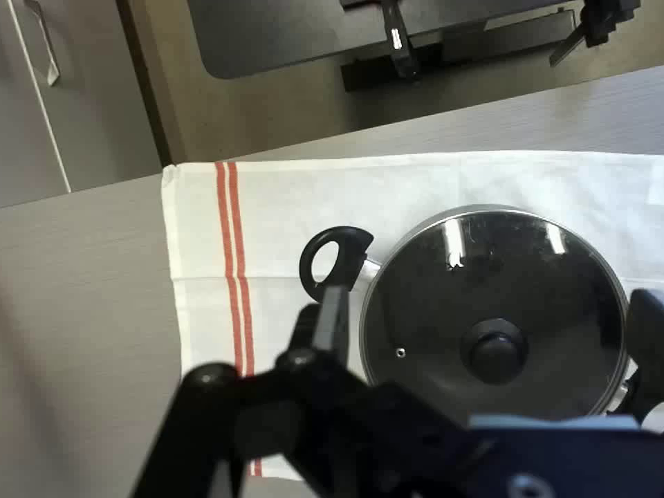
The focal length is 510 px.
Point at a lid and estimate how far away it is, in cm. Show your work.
Pixel: (500, 283)
Edges: (490, 205), (494, 413)
Apparent size = sqrt((494 - 490)**2 + (413 - 205)**2) = 208 px
Real size ~ 20.5 cm
Distance from the camera = focal length * real size / apparent size = 510 * 20.5 / 208 = 50.3 cm
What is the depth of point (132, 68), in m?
1.43
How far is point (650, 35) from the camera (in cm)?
127.4
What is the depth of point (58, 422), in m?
0.71
